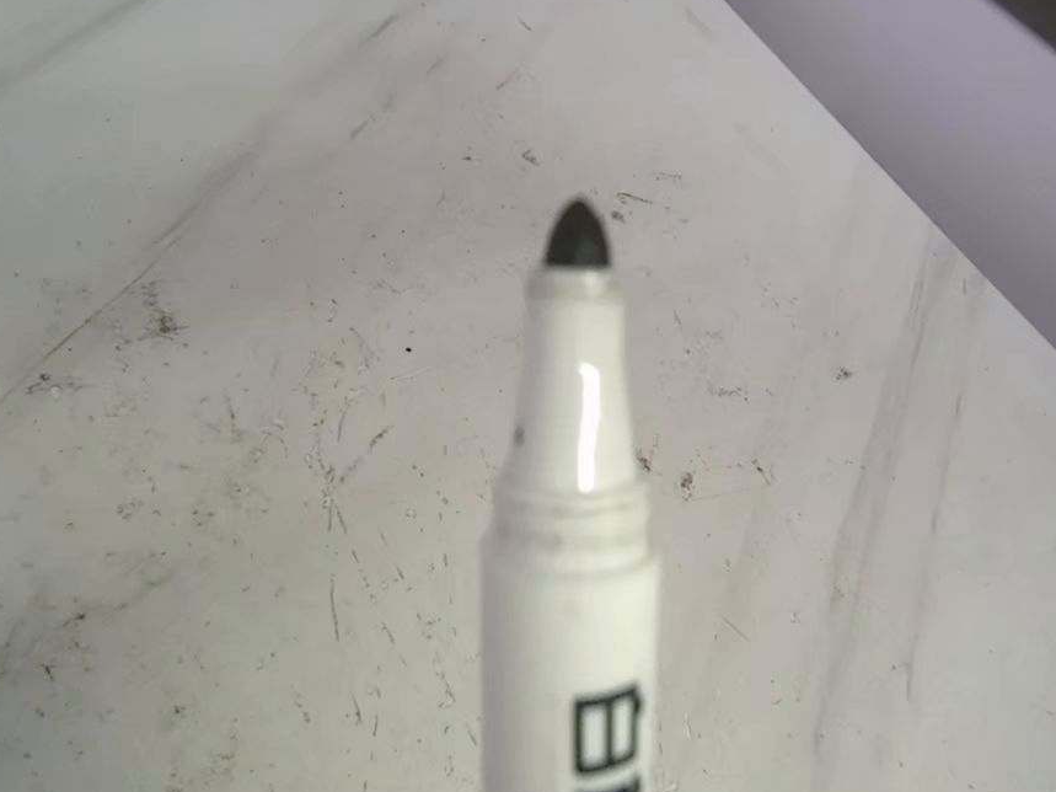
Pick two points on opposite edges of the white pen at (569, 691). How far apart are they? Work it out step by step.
Physical span ≈ 1.2 cm
Opposite edges: (483, 691), (653, 691)
Span in the image = 653 − 483 = 170 px
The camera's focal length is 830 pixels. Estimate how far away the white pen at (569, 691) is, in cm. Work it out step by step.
Distance from the camera = focal length × physical span / span in the image = 830 × 1.2 / 170 = 5.9 cm
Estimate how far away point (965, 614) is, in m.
0.39
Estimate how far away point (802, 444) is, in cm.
40.5
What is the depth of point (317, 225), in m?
0.36
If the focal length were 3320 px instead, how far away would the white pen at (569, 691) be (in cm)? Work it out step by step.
Distance from the camera = focal length × physical span / span in the image = 3320 × 1.2 / 170 = 23.4 cm
